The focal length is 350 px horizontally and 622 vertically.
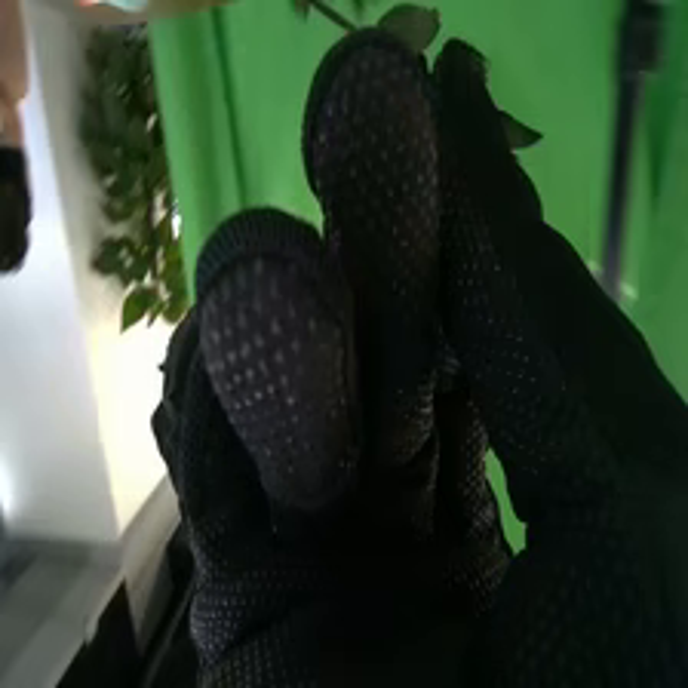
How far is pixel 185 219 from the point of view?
50.35 inches

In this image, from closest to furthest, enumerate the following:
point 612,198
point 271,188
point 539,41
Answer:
point 612,198 → point 539,41 → point 271,188

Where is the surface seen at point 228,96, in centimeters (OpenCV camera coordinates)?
(-41.9, -48.8, 122.1)

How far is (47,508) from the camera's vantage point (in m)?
2.821

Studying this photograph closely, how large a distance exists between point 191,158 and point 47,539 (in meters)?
2.855

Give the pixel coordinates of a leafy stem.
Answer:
[410,26]

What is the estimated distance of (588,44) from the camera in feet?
3.135

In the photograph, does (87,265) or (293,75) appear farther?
(87,265)

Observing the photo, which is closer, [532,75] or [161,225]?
[532,75]

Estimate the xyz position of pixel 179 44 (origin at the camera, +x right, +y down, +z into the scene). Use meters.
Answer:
(-0.563, -0.562, 1.157)

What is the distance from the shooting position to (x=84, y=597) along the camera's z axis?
2.712m

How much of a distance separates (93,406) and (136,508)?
67.0cm

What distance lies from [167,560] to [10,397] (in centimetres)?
145.1

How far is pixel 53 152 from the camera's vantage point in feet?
7.652

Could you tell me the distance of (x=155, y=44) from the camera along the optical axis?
118.2 centimetres

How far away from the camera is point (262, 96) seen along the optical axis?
119.6 cm

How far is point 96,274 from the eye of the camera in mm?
2631

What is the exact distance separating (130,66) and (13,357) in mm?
1524
